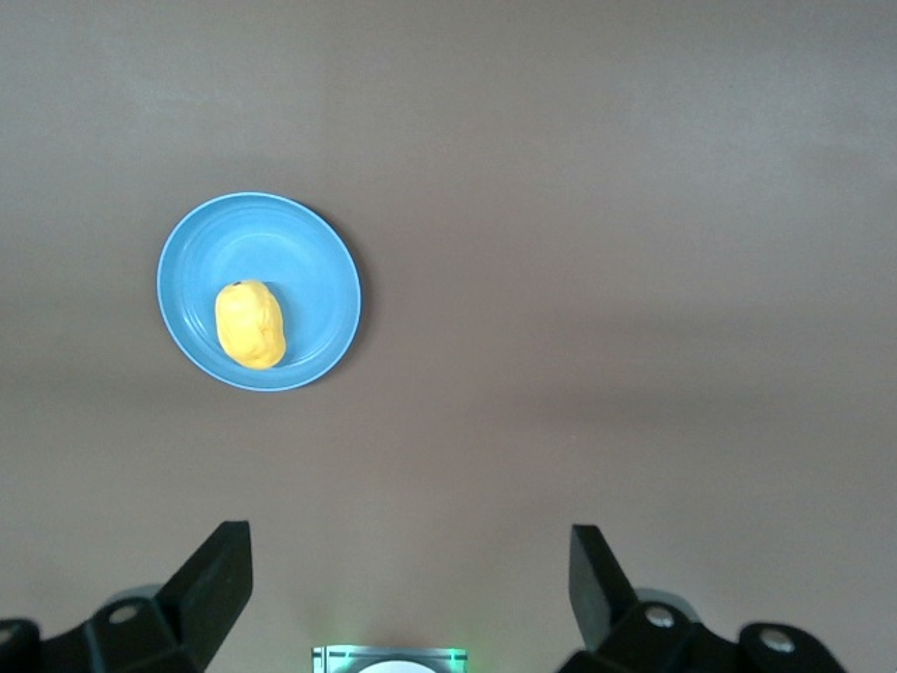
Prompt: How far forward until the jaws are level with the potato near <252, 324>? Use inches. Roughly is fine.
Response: 14 inches.

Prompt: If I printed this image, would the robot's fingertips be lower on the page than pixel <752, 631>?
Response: No.

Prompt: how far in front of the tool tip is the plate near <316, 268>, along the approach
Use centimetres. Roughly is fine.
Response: 39 centimetres or so.

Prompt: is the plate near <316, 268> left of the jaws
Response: yes

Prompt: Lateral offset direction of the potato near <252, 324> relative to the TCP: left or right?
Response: Left, I think.

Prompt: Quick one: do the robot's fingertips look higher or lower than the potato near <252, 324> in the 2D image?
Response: In the 2D image, the robot's fingertips appear lower than the potato near <252, 324>.

